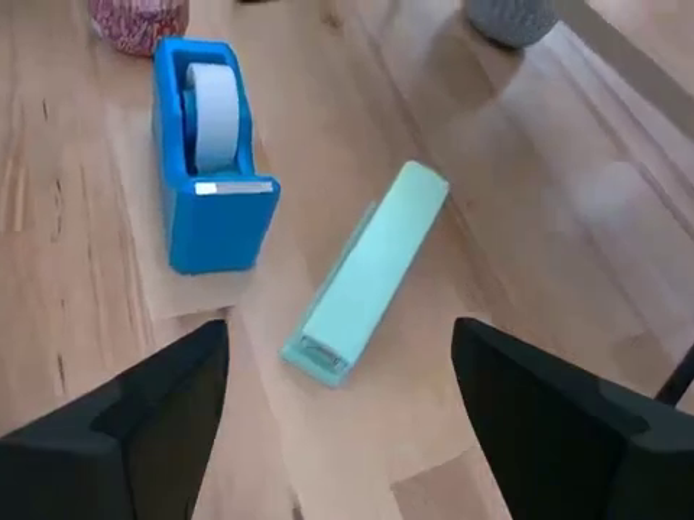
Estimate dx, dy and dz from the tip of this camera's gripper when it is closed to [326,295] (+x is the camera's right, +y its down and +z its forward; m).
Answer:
(-0.011, -0.002, 0.104)

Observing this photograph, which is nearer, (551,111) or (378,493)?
(378,493)

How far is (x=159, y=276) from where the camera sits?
228 millimetres

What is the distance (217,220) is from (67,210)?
0.089m

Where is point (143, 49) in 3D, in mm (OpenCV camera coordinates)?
(-129, -134, 287)

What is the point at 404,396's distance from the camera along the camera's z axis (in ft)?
0.803

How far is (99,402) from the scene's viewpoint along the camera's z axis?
0.203ft

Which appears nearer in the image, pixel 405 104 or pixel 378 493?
pixel 378 493

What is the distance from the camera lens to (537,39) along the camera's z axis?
18.32 inches

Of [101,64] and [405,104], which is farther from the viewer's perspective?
[405,104]

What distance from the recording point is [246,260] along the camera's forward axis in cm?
23.9

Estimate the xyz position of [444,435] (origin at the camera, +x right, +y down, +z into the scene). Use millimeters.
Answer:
(49, 89, 242)

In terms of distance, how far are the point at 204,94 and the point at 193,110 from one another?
0.39 inches

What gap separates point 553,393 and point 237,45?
33.3 cm

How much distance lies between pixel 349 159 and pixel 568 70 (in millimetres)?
306

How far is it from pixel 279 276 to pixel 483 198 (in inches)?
6.68

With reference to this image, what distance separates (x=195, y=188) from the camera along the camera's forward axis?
0.185 m

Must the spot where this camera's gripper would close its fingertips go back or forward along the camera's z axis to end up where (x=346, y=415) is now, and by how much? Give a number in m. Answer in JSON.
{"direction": "forward", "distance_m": 0.119}

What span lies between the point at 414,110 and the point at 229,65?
17.5 centimetres

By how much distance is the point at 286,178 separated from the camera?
0.289 meters

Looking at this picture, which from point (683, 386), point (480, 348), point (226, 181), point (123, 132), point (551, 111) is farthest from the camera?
point (551, 111)

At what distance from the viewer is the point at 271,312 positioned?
0.790 ft

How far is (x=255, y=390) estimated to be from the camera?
218mm

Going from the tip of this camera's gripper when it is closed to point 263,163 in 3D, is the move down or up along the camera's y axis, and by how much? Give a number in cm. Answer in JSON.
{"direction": "up", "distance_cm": 7.8}

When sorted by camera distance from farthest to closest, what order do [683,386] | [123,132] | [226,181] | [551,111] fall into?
[551,111], [683,386], [123,132], [226,181]

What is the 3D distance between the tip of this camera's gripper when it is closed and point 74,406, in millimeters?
62

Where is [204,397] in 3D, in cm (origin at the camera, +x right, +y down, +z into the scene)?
(-2.6, 2.5, 8.3)
